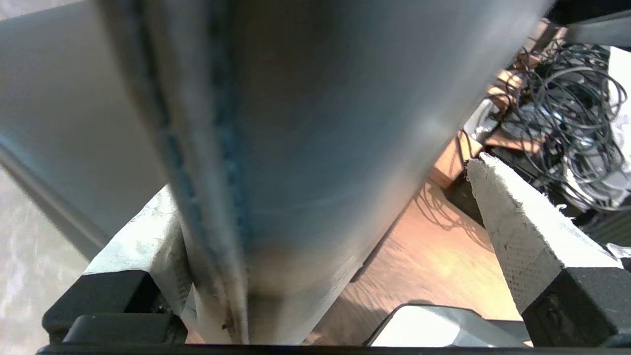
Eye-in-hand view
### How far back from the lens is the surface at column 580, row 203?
The camera is 77.7 centimetres from the surface at column 580, row 203.

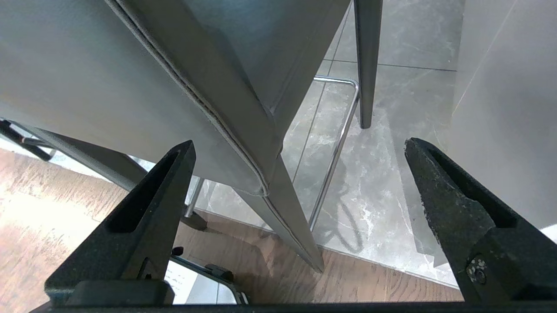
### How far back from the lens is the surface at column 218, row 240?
The camera is 75.3 centimetres from the surface at column 218, row 240.

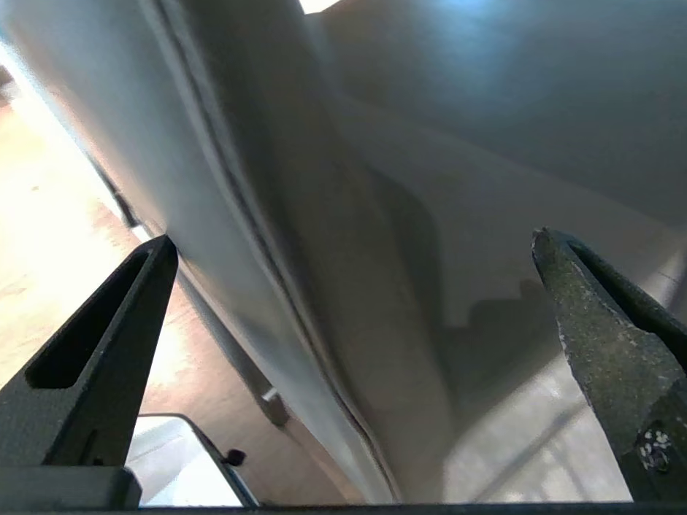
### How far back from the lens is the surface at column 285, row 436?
The camera is 77.1 centimetres from the surface at column 285, row 436.

